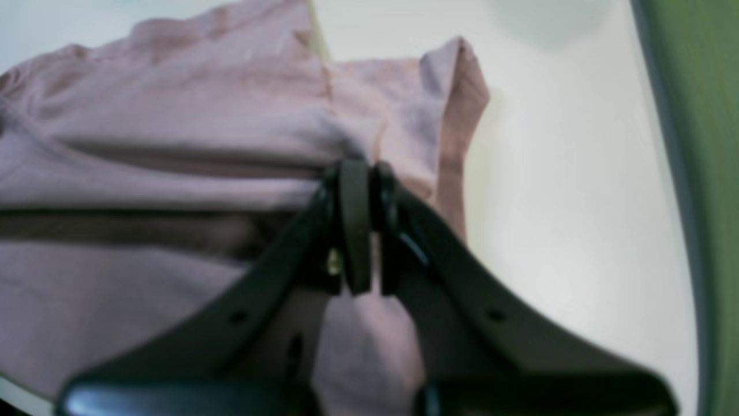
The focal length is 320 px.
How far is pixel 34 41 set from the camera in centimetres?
21.1

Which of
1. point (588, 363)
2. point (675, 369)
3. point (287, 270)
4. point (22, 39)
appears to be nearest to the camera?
point (588, 363)

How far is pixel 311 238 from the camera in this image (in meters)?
0.081

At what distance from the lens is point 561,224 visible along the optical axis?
0.503 ft

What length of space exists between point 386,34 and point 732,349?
0.229 m

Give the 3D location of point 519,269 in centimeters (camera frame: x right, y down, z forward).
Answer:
(7.0, 2.9, 14.9)

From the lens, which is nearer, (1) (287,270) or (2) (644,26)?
(1) (287,270)

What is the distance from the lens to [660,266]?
0.478 ft

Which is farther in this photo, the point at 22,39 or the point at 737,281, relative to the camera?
the point at 22,39

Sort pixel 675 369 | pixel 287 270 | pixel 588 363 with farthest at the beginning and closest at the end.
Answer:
pixel 675 369
pixel 287 270
pixel 588 363

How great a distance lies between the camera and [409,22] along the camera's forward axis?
7.51 inches

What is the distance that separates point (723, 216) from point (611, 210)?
52mm

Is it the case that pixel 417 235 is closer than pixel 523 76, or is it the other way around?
pixel 417 235

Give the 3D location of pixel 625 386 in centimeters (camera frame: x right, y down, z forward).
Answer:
(3.1, 2.1, 3.8)

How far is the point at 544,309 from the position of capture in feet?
0.471

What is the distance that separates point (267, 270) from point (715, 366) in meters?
0.191

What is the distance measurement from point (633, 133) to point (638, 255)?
2.52 inches

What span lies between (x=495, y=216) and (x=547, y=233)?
1.01 inches

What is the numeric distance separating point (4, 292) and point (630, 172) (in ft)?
1.040

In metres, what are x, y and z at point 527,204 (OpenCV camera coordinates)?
(0.078, -0.002, 0.157)

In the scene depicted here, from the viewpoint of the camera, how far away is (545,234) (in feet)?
0.501

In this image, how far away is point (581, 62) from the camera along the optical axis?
0.577ft

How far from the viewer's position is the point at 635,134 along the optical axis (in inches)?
6.41
